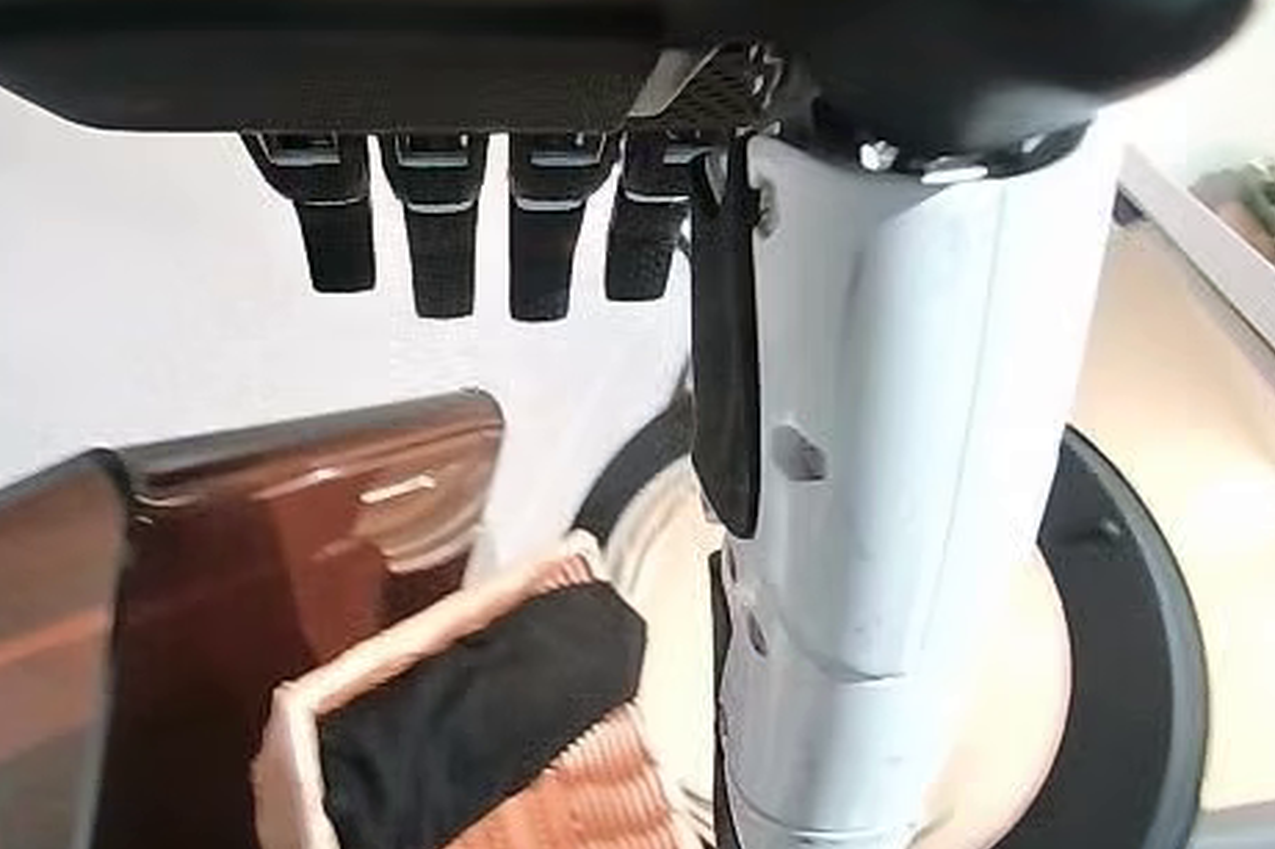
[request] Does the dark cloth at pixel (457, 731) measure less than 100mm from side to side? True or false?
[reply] True
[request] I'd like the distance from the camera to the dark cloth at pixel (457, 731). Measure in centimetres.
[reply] 35.1
